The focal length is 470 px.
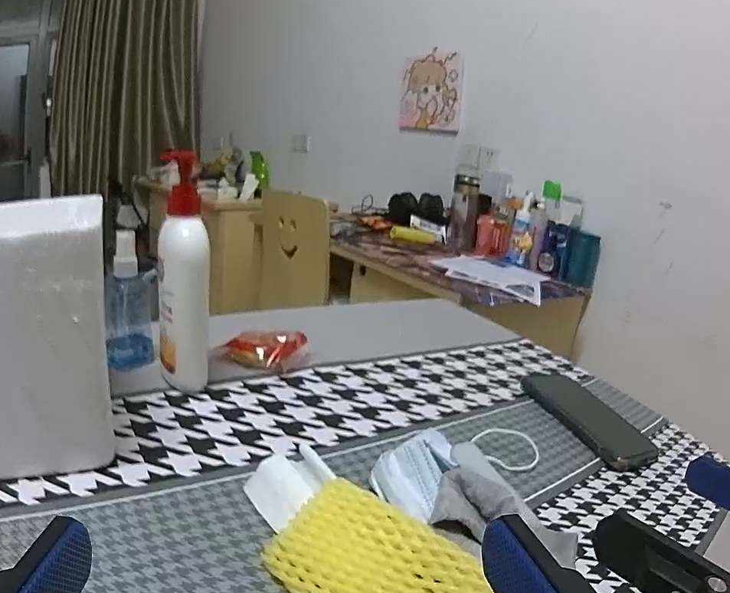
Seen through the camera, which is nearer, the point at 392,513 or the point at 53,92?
the point at 392,513

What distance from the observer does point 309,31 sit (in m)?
2.174

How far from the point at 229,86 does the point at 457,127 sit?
213.3cm

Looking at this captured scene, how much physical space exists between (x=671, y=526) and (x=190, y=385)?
419 mm

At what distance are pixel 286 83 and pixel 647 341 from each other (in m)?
2.163

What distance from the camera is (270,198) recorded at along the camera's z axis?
1.365 m

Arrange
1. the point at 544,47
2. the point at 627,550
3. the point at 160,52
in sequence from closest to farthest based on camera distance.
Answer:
1. the point at 627,550
2. the point at 544,47
3. the point at 160,52

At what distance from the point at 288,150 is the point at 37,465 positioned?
240.6cm

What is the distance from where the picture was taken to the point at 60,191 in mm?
2984

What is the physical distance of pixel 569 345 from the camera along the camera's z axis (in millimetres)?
1234

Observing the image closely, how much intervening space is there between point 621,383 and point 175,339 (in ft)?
3.811

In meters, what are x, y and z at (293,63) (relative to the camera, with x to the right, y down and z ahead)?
(-0.331, -1.283, 2.337)

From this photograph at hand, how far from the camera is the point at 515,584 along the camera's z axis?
0.086 metres

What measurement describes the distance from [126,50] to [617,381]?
3779 millimetres

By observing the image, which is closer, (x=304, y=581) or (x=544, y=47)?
(x=304, y=581)

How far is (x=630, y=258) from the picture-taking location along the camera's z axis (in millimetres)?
1104

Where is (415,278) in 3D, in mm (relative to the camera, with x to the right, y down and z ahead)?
(100, -37, 933)

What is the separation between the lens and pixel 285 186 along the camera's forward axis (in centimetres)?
251.3

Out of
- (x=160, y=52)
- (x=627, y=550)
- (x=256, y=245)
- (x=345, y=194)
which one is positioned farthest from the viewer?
(x=160, y=52)

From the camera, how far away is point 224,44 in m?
3.042

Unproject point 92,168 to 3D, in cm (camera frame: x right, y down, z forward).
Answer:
(-201.5, -107.6, 310.0)

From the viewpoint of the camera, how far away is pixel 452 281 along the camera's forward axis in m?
0.916

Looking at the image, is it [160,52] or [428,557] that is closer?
[428,557]
